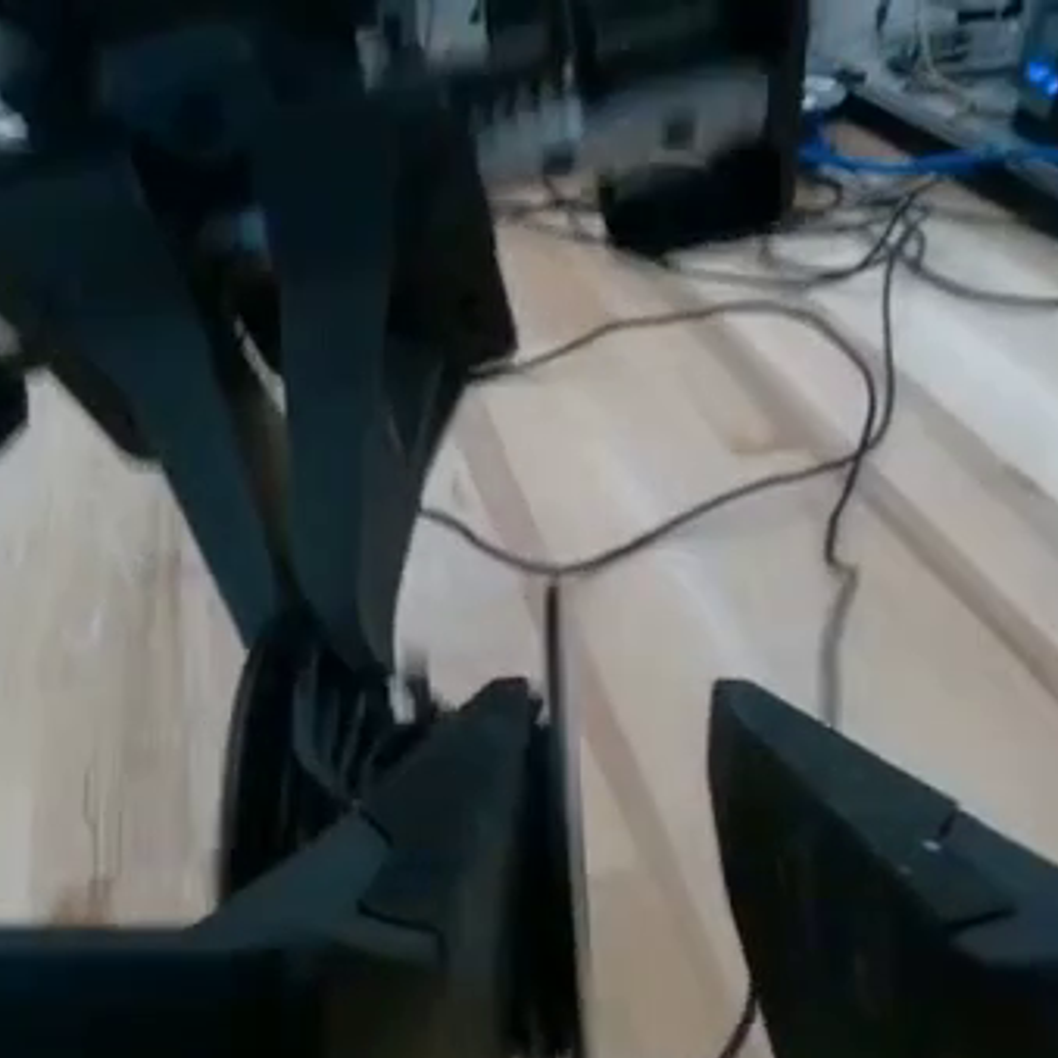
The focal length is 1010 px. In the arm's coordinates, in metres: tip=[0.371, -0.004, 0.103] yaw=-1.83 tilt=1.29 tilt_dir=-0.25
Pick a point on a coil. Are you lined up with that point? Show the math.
Coil: at (291, 766)
Spot straight below the gripper: below the picture
Error right in the picture: about -0.037 m
Error up in the picture: about -0.002 m
Picture right, in the arm's axes = (cos(yaw), sin(yaw)) = (cos(-1.83), sin(-1.83)) = (-0.256, -0.967)
Picture up, in the arm's axes = (-sin(yaw), cos(yaw)) = (0.967, -0.256)
Move = error right * picture right + error up * picture up = -0.037 * (-0.256, -0.967) + (-0.002) * (0.967, -0.256) = (0.008, 0.036) m
New position = tip + move = (0.371, -0.004) + (0.008, 0.036) = (0.379, 0.032) m
Length of the move = sqrt(0.008^2 + 0.036^2) = 0.037 m
Lined up (within 0.02 m)? 0.037 >= 0.02, so no
